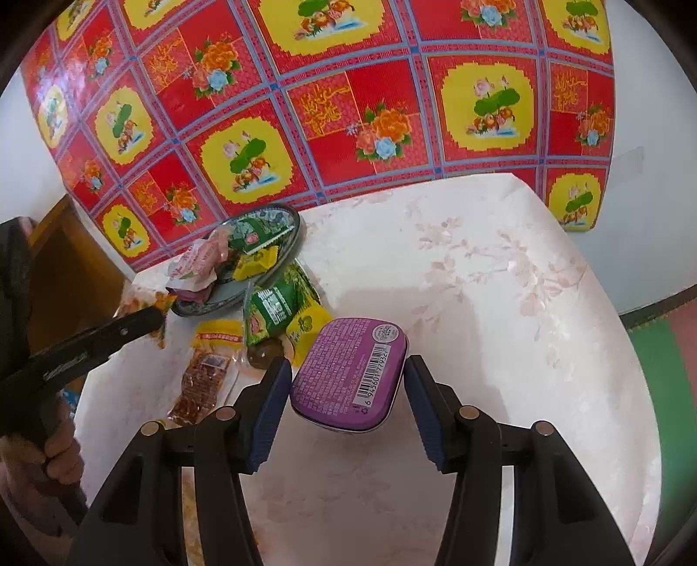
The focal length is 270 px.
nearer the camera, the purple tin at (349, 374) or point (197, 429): point (197, 429)
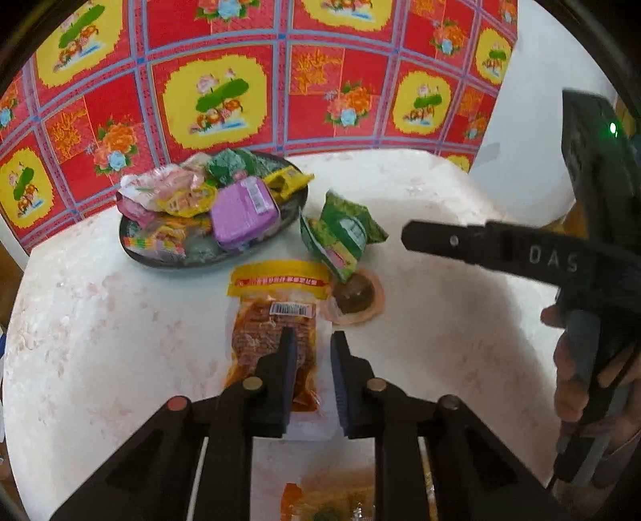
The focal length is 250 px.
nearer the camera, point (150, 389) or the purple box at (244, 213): point (150, 389)
